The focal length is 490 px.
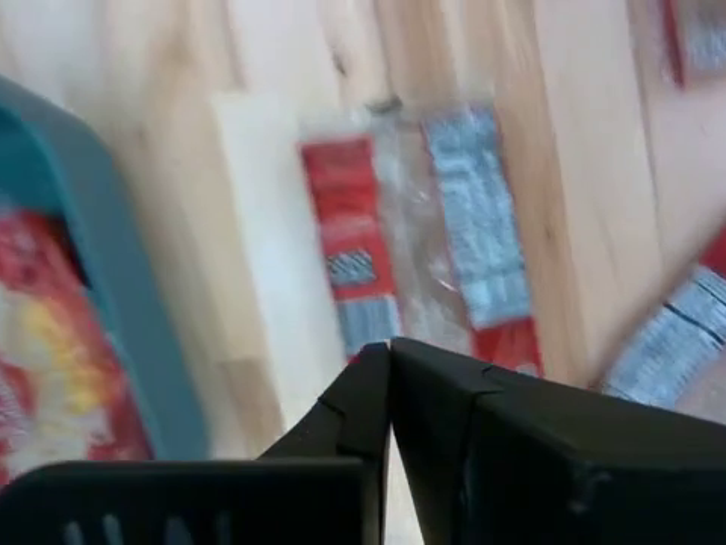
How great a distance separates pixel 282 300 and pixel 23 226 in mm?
136

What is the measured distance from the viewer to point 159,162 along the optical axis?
28.0 centimetres

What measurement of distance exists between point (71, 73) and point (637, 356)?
35.3cm

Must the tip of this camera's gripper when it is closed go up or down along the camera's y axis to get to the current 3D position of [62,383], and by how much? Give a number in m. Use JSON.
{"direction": "down", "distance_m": 0.036}

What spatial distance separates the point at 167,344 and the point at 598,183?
24.1 centimetres

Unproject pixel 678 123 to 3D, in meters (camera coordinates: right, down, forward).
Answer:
(0.152, -0.072, 0.242)

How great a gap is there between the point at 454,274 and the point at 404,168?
62mm

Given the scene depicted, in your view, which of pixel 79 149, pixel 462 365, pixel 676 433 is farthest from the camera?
pixel 79 149

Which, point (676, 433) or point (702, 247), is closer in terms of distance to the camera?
point (676, 433)

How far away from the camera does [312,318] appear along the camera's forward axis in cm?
27.3

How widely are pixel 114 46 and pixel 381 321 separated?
224 millimetres

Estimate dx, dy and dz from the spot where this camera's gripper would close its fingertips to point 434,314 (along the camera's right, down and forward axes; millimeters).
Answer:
(33, 2, 154)

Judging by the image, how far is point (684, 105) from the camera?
9.48 inches

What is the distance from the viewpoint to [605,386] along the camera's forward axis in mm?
253

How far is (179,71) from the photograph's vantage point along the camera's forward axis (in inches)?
10.84

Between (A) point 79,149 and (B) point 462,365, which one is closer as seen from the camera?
(B) point 462,365

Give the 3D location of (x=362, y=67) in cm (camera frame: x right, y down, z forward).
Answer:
(-0.1, -10.9, 26.1)

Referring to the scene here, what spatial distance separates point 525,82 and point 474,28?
0.038 meters

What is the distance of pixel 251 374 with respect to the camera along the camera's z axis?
0.919 ft

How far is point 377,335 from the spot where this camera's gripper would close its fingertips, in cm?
15.8

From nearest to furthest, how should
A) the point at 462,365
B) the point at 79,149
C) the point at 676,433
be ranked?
the point at 676,433
the point at 462,365
the point at 79,149

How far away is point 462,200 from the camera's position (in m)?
0.258

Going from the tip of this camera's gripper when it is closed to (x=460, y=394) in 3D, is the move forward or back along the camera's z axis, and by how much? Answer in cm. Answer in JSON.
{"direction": "back", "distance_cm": 4.0}

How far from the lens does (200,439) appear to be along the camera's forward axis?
0.893 ft

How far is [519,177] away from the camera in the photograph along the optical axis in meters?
0.254

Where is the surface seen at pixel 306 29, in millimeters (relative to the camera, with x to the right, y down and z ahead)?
(-31, -131, 264)

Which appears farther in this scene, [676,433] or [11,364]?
[11,364]
